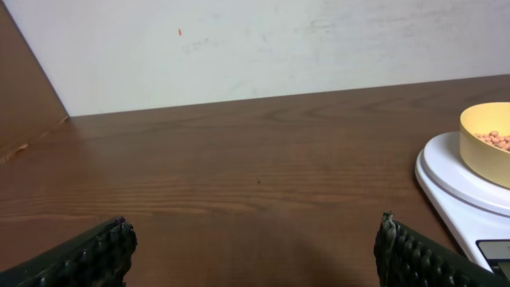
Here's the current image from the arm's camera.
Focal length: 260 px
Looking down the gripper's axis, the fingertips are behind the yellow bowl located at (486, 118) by 8 in.
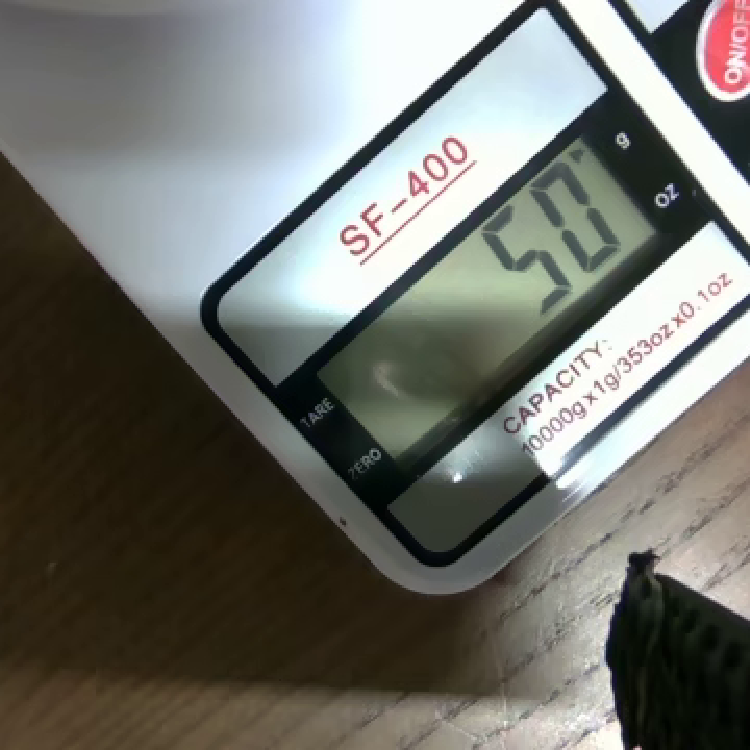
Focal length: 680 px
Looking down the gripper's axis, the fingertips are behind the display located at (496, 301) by 1 in.
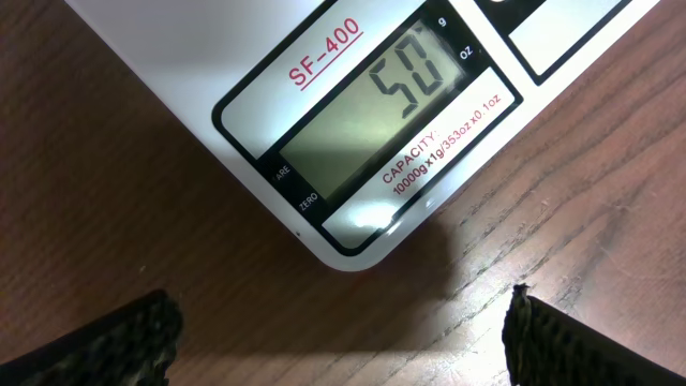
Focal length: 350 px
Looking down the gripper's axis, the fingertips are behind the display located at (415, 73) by 1 in.
